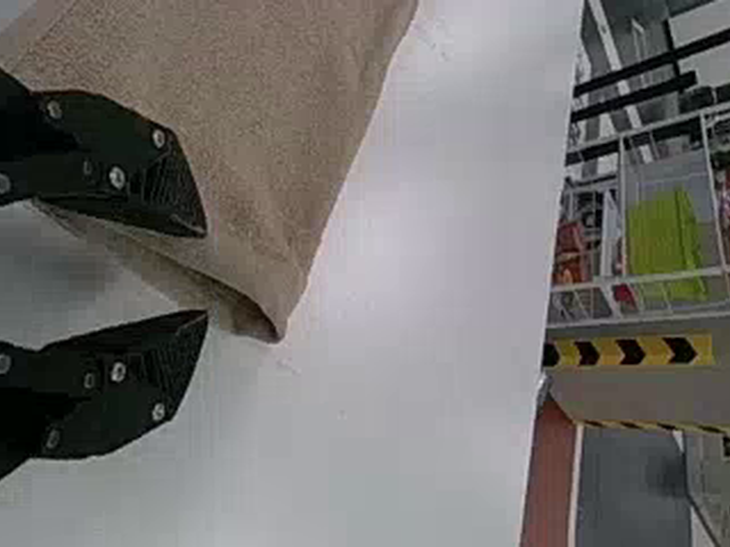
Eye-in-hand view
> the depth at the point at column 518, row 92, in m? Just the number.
0.613
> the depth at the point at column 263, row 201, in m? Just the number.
0.255
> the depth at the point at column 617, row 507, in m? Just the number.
3.355
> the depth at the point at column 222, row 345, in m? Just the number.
0.245
